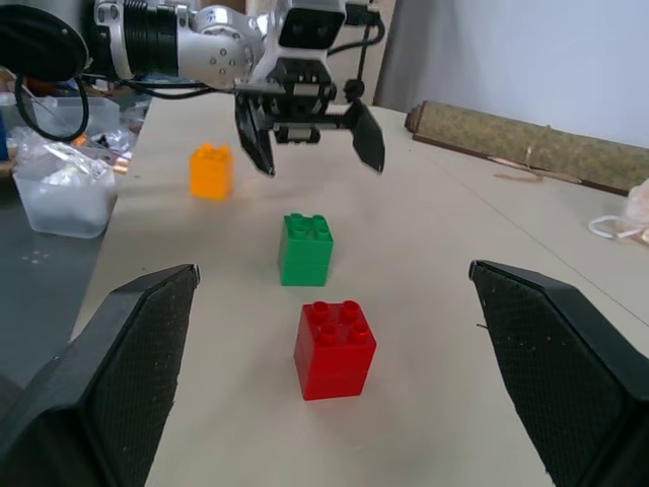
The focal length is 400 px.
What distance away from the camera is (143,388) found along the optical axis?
0.07 meters

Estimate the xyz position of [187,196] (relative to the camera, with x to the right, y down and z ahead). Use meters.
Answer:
(-0.120, -0.041, 0.366)

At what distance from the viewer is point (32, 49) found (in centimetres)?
27.8

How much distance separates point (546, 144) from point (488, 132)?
0.308ft

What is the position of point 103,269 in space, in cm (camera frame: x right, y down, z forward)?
(-14.2, 1.9, 26.4)

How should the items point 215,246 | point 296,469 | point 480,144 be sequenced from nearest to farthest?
point 296,469, point 215,246, point 480,144

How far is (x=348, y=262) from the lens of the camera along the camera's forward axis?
318mm

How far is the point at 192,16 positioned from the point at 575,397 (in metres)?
0.37

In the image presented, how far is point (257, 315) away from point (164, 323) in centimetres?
17.3

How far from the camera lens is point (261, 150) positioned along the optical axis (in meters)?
0.30

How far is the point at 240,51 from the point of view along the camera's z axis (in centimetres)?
33.7

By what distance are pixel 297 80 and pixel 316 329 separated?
186 millimetres

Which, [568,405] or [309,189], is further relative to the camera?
[309,189]

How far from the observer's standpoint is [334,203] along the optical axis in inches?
15.96

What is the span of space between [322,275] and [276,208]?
4.68 inches

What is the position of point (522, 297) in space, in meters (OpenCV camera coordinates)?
(0.041, 0.011, 0.080)

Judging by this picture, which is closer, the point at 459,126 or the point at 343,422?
the point at 343,422

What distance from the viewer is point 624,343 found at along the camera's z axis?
6.3cm

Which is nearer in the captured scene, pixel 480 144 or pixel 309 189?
pixel 309 189

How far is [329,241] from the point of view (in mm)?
266

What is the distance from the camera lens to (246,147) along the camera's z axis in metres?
0.31

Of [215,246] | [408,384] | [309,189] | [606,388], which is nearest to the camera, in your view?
[606,388]

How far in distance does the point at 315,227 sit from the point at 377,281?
0.221 feet
